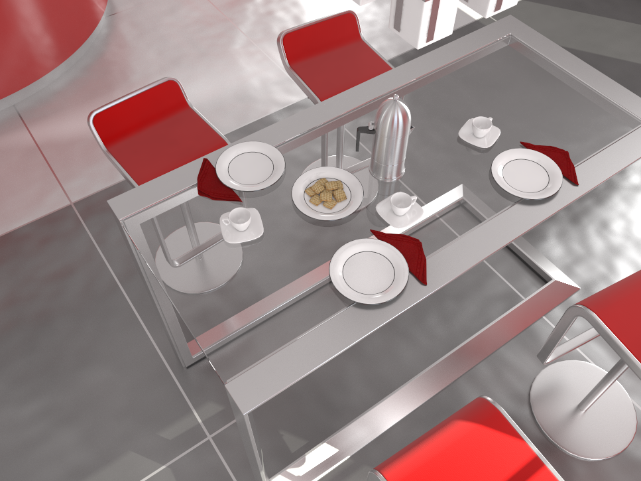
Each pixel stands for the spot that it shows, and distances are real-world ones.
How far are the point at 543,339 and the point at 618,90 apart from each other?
1097mm

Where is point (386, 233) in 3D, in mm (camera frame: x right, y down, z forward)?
(189, -19, 1671)

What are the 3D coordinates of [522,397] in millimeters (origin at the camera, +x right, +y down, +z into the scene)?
(834, 650, 2425)

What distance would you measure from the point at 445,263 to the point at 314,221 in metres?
0.39

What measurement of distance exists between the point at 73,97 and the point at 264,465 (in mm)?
2665

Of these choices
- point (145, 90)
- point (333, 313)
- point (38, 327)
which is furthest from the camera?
point (38, 327)

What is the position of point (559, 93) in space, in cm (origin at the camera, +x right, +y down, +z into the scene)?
(83, -51, 205)

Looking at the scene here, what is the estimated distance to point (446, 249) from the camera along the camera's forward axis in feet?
5.39

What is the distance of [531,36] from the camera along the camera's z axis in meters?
2.25

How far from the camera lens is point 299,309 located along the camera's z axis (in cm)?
153

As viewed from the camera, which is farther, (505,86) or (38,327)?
(38,327)

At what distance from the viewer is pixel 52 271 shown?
111 inches

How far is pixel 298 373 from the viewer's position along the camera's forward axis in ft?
4.66

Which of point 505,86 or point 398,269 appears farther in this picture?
point 505,86

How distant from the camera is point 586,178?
1808mm

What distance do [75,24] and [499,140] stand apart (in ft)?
9.47

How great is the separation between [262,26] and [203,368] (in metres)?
2.52

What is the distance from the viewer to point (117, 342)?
2.58m

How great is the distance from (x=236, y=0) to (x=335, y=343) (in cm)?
343

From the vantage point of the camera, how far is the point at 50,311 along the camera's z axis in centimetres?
267

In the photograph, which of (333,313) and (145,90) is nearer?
(333,313)

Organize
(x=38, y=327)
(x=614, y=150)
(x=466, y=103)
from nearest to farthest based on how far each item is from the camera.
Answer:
(x=614, y=150) → (x=466, y=103) → (x=38, y=327)

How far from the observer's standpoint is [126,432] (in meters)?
2.34
